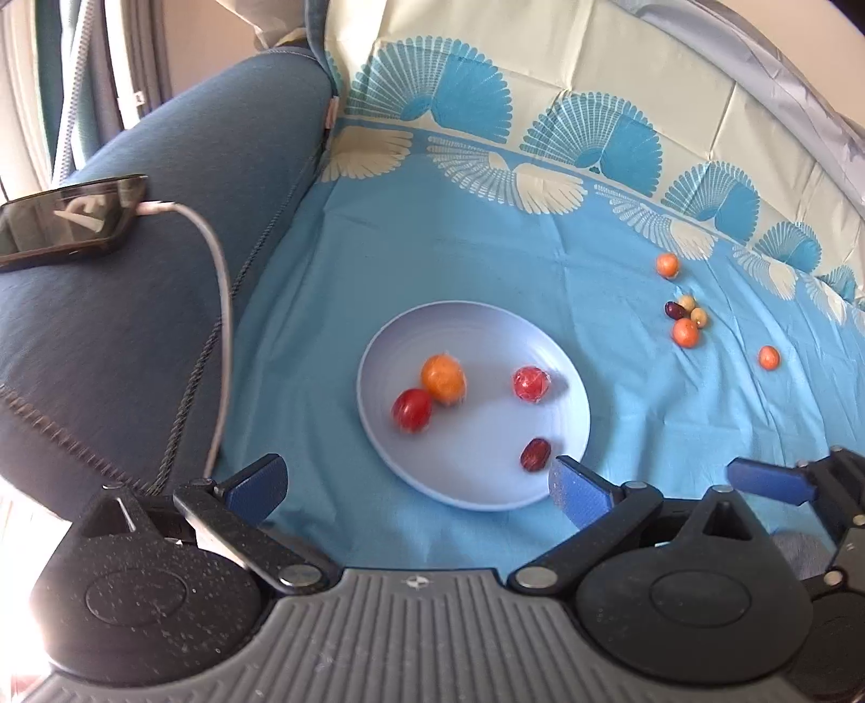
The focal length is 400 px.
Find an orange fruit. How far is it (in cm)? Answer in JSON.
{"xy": [443, 377], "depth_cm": 31.7}
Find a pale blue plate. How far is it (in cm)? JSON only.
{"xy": [464, 459], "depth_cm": 30.6}
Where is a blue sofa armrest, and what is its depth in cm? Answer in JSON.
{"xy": [109, 350], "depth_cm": 17.8}
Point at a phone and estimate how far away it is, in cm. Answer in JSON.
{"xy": [97, 223], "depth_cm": 17.8}
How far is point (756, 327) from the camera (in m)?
0.490
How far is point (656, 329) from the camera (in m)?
0.443
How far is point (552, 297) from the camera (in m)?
0.447
